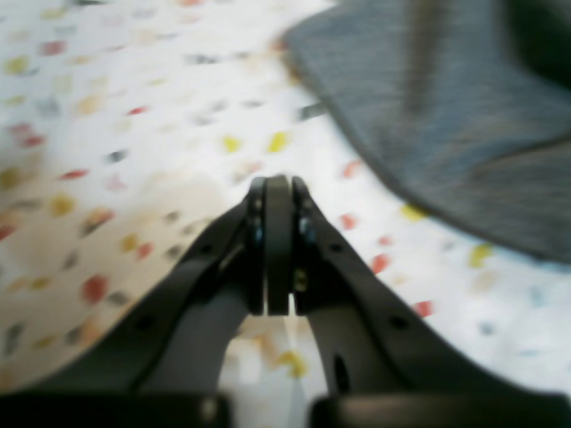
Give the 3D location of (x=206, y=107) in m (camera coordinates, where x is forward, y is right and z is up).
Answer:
(0.170, -0.042, 0.057)

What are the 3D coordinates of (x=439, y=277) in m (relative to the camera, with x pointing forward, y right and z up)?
(0.144, 0.068, -0.028)

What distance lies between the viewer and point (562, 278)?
0.458ft

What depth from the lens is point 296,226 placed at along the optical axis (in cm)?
9.7

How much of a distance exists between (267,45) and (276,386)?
0.169 metres

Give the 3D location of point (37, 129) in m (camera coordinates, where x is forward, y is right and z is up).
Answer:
(0.176, -0.140, 0.047)

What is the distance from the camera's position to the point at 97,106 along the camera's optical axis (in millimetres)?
176

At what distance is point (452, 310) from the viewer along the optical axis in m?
0.141

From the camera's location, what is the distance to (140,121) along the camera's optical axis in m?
0.172

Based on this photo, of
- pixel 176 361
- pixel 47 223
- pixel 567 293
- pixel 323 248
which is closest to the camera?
pixel 176 361

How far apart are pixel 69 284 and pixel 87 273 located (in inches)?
0.43

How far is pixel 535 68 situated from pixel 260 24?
139mm

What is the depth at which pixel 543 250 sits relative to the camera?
0.465 ft

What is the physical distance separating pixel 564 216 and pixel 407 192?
6.6cm

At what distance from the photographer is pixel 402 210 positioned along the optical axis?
0.494 feet

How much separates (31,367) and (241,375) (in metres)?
0.106

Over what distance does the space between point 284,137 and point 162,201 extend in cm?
7.0

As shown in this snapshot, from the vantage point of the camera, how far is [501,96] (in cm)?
15.7

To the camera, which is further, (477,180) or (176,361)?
(477,180)

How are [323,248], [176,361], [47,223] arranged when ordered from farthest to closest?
1. [47,223]
2. [323,248]
3. [176,361]

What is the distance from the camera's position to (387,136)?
0.516ft

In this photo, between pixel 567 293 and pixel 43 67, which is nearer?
pixel 567 293
